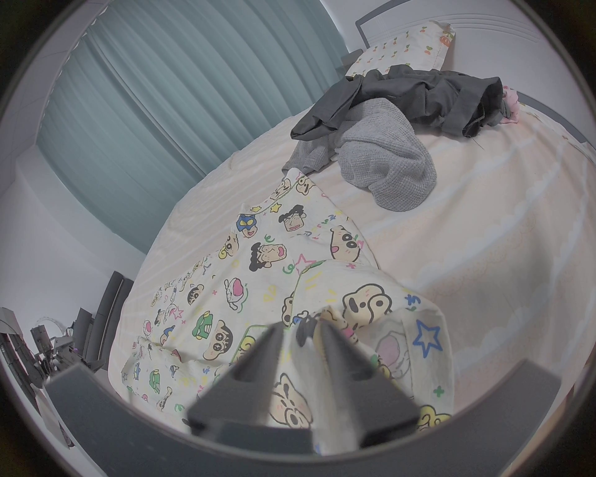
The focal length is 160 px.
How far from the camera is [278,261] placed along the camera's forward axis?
206mm

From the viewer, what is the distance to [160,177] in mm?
1236

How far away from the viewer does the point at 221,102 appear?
0.974 metres

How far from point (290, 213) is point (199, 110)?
58.25 inches

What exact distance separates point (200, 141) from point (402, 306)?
5.467 ft

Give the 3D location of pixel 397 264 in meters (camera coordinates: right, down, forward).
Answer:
(0.092, 0.023, 0.132)

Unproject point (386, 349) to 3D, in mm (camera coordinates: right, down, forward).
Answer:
(62, 76, 89)

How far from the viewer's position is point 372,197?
19.7 centimetres

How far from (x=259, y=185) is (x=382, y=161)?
316 mm

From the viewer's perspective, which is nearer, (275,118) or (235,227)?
(235,227)

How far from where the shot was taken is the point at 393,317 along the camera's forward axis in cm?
10.4

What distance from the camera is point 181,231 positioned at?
579 mm

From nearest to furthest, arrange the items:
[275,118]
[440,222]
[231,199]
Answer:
1. [440,222]
2. [231,199]
3. [275,118]

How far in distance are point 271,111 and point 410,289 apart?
153.2 cm

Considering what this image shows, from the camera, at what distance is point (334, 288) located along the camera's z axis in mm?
127

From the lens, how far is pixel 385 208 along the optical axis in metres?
0.176

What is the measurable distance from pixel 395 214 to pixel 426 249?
56mm

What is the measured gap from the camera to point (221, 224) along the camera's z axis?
0.373 m

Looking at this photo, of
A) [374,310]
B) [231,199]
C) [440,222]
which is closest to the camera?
[374,310]

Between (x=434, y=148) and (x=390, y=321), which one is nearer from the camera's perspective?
(x=390, y=321)

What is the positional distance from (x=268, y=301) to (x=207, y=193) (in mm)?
724

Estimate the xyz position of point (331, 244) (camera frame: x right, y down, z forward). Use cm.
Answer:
(3.6, 0.6, 16.5)

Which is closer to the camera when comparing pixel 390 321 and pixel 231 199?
pixel 390 321
